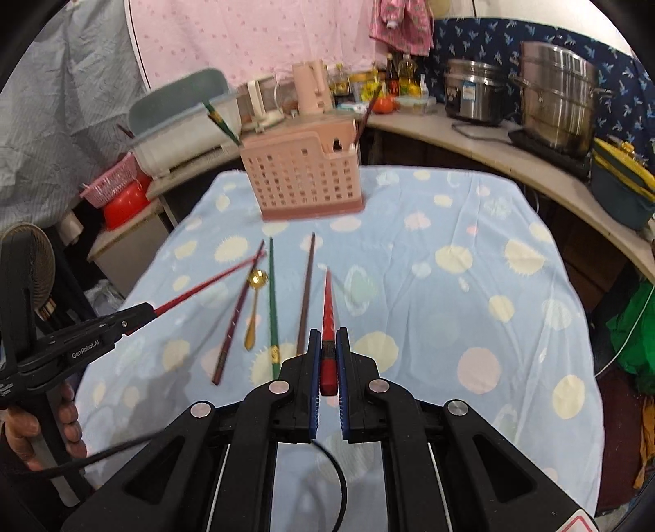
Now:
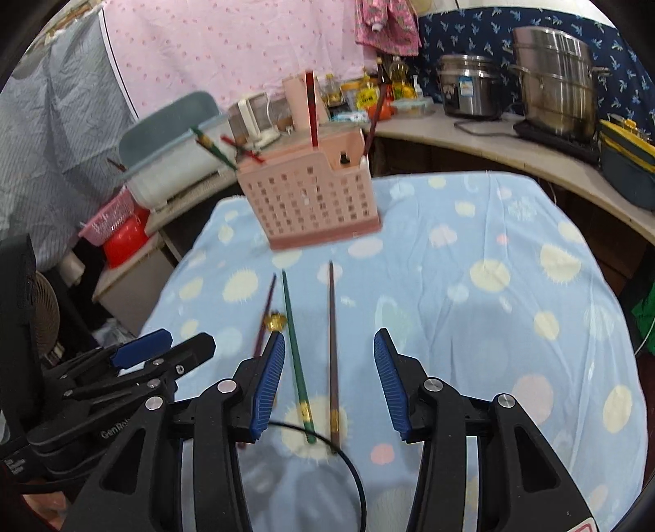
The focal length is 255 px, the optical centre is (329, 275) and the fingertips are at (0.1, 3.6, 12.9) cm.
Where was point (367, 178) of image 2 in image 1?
[354, 163]
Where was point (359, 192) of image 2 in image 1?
[346, 175]
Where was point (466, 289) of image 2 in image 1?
[429, 267]
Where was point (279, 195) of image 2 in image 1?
[275, 172]
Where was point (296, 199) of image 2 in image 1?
[289, 177]
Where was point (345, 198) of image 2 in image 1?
[333, 179]
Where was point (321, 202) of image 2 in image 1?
[311, 181]
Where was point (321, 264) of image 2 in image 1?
[305, 235]
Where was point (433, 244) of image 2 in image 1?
[407, 227]
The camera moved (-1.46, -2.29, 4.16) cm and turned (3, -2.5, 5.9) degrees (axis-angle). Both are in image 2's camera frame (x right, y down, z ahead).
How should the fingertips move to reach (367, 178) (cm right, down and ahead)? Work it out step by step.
In image 1: (354, 163)
Lens distortion: too large to triangulate
Depth by eye: about 31.9 cm
Right of the camera: about 5.1 cm
Down from the camera: about -13.0 cm
Offset = (right, down, depth) - fingertips = (5.1, -13.0, 31.9) - (0.1, 3.6, 12.9) = (5.0, -16.6, 19.0) cm
If I closed now, would that point be between the fingertips? no
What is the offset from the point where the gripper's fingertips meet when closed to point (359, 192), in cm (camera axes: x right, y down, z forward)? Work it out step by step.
In image 1: (346, 175)
Lens distortion: too large to triangulate
Depth by eye: about 33.3 cm
Right of the camera: about 4.2 cm
Down from the camera: about -11.3 cm
Offset = (right, down, depth) - fingertips = (4.2, -11.3, 33.3) - (0.1, 3.6, 12.9) = (4.1, -14.9, 20.4) cm
If I closed now, would that point be between the fingertips? no
